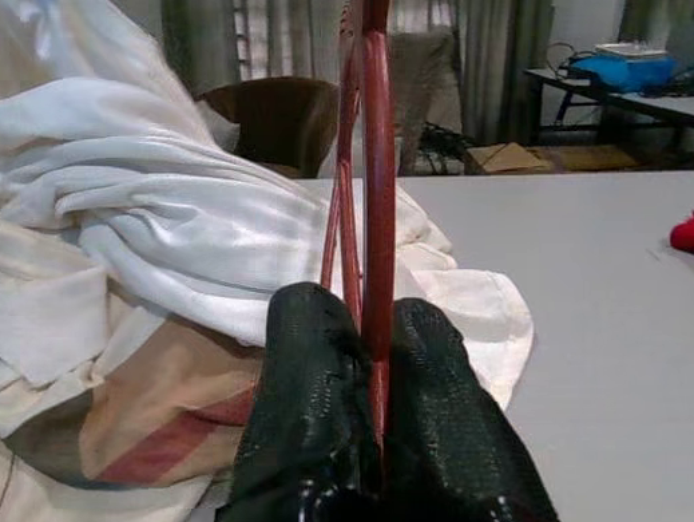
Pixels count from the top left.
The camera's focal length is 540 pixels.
Could you check if the spot at [272, 394] is closer to the camera than 1 inch? Answer: Nope.
Estimate how far from the lens the spot at [15, 133] is. Measure in inches. Answer: 11.8 inches.
which one is more distant the spot at [654, 398] or the spot at [104, 424] Answer: The spot at [654, 398].
What's the z-distance of the spot at [72, 407] from the camera? Measure in inches. Answer: 8.9 inches.
Please identify which of the spot at [217, 178] and the spot at [383, 443] is nearest the camera. Answer: The spot at [383, 443].
What's the distance between the spot at [15, 133] and the spot at [654, 398]? Measure in inches. Answer: 15.1 inches.
Find the distance between the spot at [217, 178] and the spot at [383, 443]. Measure in inches. Answer: 9.4 inches.
